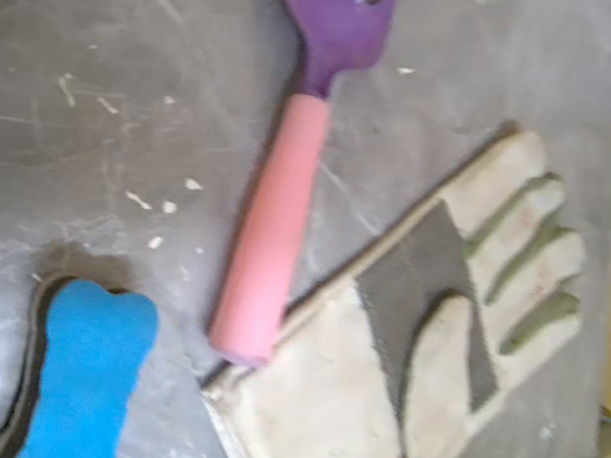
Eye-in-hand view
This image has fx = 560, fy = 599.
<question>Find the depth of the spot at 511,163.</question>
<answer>It's 33.8 cm away.</answer>
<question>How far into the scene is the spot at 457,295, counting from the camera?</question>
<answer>I'd estimate 31.8 cm.</answer>
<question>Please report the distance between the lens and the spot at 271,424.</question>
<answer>Estimated at 24.3 cm.</answer>
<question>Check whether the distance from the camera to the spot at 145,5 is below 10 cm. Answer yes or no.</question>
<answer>no</answer>
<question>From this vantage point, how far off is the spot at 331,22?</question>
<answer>24.3 cm.</answer>
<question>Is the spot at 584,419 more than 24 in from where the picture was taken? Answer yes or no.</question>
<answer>no</answer>
